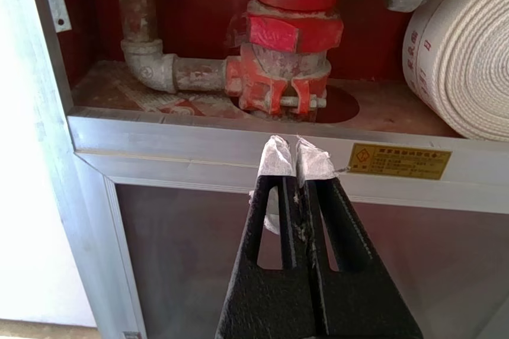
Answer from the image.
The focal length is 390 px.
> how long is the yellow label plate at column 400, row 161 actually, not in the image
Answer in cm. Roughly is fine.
10 cm.
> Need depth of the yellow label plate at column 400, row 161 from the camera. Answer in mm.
372 mm.
